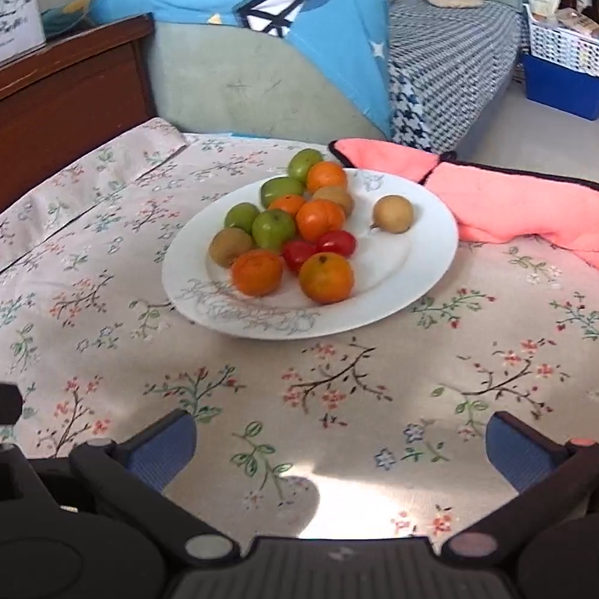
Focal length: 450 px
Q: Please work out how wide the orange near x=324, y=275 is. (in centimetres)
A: About 3.1 cm across.
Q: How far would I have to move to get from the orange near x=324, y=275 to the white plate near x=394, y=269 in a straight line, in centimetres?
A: roughly 5.4 cm
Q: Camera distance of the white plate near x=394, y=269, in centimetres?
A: Close to 28.0 cm.
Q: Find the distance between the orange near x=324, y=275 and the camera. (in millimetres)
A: Maybe 247 mm.
